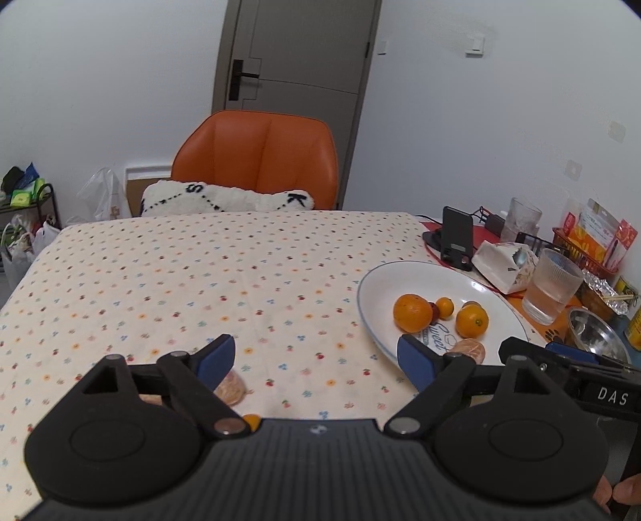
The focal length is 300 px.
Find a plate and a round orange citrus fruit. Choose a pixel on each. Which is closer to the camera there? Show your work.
Plate: pixel (388, 281), depth ~ 34.9 cm
Round orange citrus fruit: pixel (412, 311), depth ~ 29.0 cm
Comparison: 29.0 < 34.9
Closer to the camera: round orange citrus fruit
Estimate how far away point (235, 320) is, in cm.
29.3
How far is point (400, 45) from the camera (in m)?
1.215
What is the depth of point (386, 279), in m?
0.347
